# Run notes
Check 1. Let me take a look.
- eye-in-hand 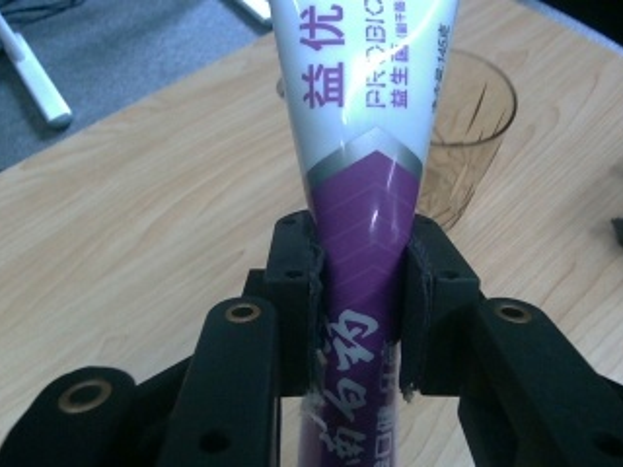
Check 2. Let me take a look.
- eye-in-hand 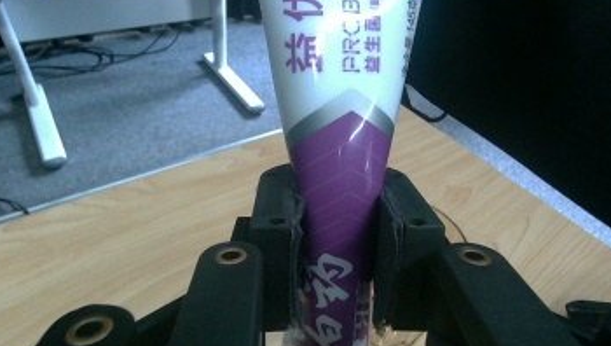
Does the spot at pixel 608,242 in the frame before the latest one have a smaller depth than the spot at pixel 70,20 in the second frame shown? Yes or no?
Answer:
yes
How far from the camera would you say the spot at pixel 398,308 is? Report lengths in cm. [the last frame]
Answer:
8.1
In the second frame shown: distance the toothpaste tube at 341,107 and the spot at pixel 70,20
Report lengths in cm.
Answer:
158.3
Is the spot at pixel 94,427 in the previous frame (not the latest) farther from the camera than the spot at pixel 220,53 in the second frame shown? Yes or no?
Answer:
no
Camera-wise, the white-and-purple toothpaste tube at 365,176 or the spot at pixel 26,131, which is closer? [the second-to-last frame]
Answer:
white-and-purple toothpaste tube at 365,176
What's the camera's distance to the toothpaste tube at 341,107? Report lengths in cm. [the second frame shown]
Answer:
8.3
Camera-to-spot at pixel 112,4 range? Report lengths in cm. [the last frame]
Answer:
135.7
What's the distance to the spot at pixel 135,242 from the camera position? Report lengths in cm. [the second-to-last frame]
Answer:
30.4
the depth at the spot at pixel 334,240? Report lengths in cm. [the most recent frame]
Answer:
8.9
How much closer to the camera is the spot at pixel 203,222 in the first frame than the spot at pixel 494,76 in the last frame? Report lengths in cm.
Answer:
98.7
